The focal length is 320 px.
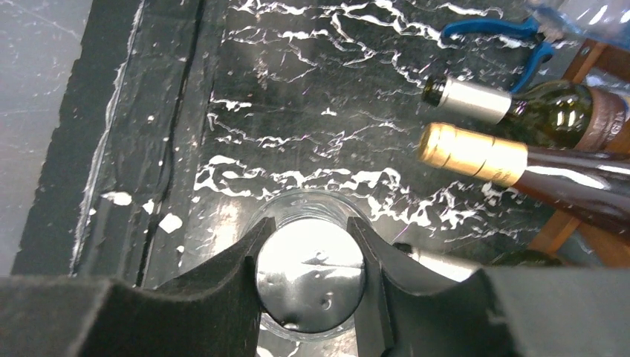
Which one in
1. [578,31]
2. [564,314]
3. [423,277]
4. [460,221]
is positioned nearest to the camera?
[564,314]

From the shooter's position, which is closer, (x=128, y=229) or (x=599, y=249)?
(x=599, y=249)

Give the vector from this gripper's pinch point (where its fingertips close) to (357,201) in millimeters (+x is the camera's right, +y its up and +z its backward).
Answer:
(47, -1, -193)

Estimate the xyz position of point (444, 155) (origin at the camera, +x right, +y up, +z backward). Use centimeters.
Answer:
(8.4, 1.7, -21.0)

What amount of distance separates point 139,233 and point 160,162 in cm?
7.6

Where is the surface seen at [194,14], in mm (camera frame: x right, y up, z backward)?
(-144, 198, -379)

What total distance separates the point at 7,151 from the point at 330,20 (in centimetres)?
37.8

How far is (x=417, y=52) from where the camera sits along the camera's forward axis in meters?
0.382

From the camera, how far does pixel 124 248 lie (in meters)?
0.322

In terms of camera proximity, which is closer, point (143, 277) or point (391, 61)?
point (143, 277)

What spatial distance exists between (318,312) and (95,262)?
314 millimetres

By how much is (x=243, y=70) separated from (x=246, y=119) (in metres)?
0.060

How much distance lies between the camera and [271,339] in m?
0.310

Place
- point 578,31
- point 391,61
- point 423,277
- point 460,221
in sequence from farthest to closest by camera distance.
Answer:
point 391,61 > point 460,221 > point 578,31 > point 423,277

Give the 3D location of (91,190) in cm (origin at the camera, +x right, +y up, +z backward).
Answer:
(-23.1, -0.8, -32.8)

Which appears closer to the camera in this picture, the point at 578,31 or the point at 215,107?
the point at 578,31

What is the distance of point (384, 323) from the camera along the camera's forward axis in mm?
78

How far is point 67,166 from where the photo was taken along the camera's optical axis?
33.1 centimetres

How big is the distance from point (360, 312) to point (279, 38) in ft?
1.129

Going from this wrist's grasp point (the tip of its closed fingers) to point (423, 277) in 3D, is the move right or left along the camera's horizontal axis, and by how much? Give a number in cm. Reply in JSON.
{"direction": "right", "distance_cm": 2.8}

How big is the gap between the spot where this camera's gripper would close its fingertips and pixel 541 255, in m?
0.204

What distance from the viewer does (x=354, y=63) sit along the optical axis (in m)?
0.375

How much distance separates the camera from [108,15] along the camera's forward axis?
368 millimetres

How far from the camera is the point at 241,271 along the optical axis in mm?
86

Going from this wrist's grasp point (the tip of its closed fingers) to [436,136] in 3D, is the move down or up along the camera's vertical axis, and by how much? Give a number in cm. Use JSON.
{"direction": "up", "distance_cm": 4.8}

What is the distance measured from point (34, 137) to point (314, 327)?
1.282 feet

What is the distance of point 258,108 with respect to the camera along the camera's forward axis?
1.171ft
